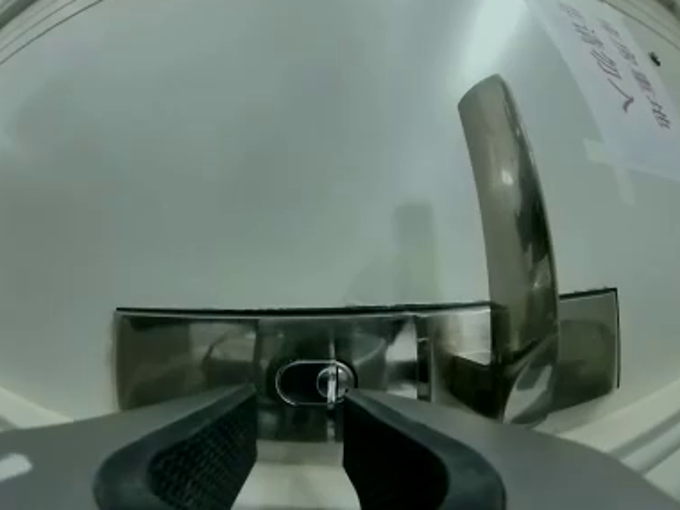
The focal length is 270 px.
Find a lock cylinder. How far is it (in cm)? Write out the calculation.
Location: (297, 380)
Edge pixels: (274, 384), (355, 384)
Apparent size = 355 - 274 = 81 px
Real size ≈ 4.0 cm
Distance from the camera = focal length · real size / apparent size = 270 · 4.0 / 81 = 13.3 cm
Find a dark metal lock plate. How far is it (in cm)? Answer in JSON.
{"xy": [176, 353], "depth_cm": 13.7}
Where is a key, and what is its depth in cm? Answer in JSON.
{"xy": [333, 380], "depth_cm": 12.6}
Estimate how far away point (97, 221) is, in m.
0.17
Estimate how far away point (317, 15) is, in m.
0.19
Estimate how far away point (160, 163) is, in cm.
16.9
